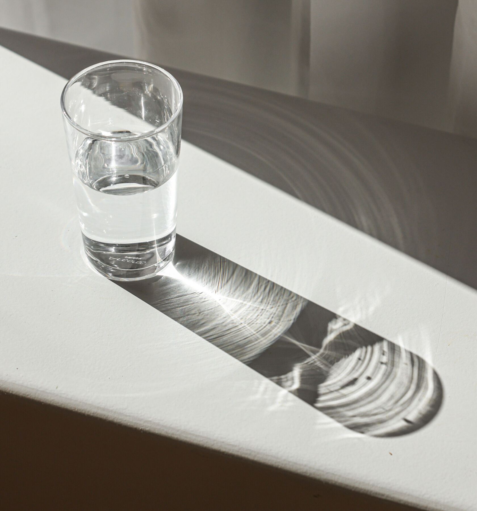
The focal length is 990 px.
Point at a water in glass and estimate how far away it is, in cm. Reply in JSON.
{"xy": [127, 204], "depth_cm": 65.3}
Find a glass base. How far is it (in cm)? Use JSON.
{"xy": [130, 257], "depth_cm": 68.4}
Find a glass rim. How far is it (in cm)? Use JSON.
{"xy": [129, 136], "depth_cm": 61.3}
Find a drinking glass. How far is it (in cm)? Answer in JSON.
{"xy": [125, 164], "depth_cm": 69.8}
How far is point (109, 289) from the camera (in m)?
0.691
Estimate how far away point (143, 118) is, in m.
0.733
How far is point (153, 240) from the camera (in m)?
0.676
